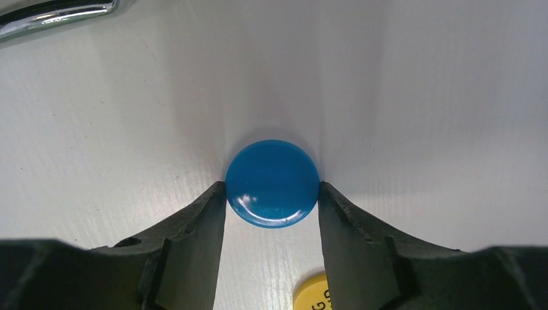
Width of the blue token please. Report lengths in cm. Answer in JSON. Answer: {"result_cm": 5}
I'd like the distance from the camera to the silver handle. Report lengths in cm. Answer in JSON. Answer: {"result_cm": 12}
